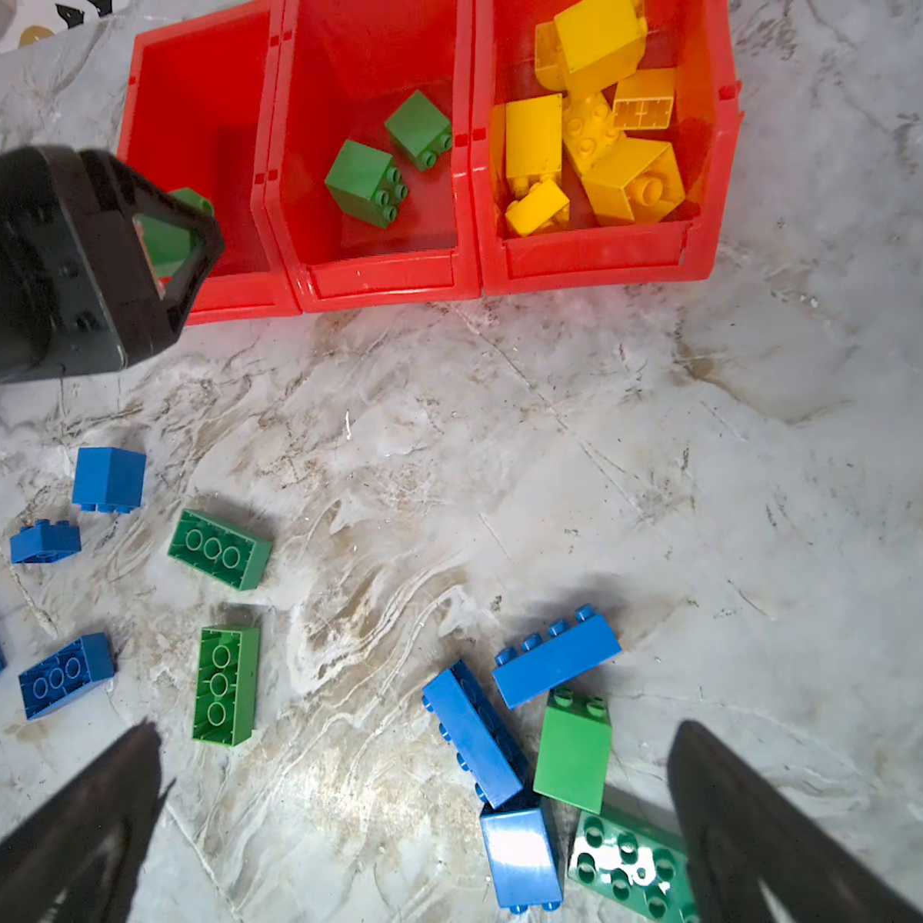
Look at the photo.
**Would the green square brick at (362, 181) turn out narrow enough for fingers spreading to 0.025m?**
no

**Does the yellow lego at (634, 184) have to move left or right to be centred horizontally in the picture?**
left

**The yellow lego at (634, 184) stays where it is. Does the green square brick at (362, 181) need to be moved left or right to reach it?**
right

